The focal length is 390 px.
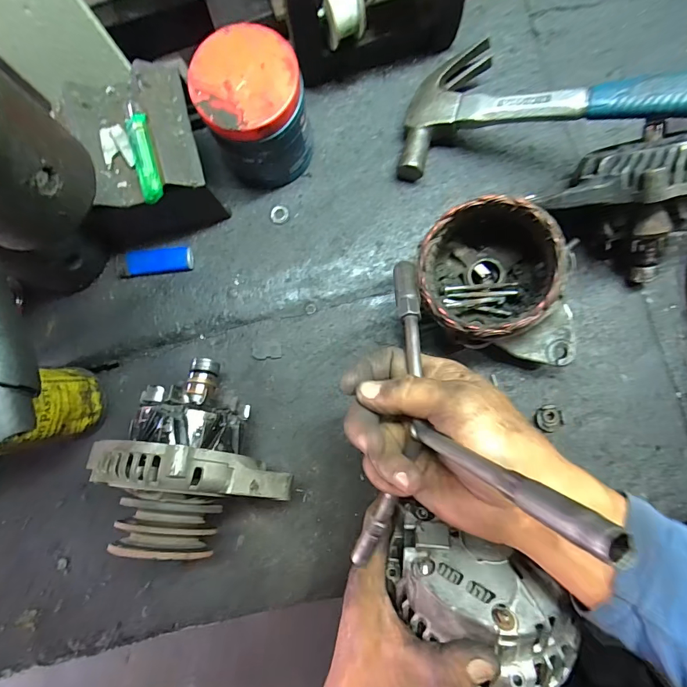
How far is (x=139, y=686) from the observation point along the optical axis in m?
1.203

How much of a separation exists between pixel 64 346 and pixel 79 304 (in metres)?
0.049

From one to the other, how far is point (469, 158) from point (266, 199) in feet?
0.721

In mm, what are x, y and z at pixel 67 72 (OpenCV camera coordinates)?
(-369, -362, 526)

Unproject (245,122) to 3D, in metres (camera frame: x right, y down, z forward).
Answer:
(-0.079, -0.179, 0.319)

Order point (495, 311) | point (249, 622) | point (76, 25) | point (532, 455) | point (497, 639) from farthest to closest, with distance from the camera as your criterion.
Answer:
point (249, 622) → point (76, 25) → point (495, 311) → point (497, 639) → point (532, 455)

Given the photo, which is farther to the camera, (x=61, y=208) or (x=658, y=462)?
(x=658, y=462)

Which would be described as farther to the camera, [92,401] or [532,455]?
[92,401]

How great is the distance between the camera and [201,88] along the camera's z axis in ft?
1.054

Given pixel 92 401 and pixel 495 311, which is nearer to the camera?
pixel 495 311

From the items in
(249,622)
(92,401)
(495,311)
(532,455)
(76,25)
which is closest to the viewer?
(532,455)

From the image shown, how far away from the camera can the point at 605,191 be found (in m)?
0.319

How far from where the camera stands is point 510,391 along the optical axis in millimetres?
387

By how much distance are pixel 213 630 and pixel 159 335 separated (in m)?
1.176

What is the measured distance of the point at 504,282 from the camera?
1.141 feet

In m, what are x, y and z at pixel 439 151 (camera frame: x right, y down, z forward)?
(0.102, -0.204, 0.417)

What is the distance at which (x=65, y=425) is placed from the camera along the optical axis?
1.202ft

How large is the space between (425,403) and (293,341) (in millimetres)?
215

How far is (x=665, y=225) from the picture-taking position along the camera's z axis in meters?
0.315

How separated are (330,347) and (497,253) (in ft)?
0.596

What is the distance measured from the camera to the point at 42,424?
0.338m

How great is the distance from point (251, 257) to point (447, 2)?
1.041ft

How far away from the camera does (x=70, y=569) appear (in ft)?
1.348
